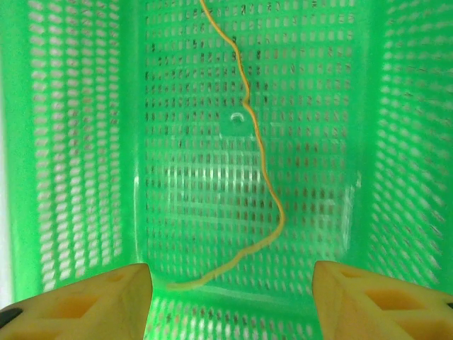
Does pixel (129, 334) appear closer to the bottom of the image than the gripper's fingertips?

Yes.

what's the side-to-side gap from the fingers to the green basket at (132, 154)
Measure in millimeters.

87 mm to the left, approximately.

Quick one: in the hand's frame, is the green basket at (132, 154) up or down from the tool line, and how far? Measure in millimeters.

It's 22 mm down in the gripper's frame.

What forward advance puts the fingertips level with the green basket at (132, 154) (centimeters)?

16.5 cm.

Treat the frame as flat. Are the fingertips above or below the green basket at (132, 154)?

In the frame, the fingertips are below the green basket at (132, 154).

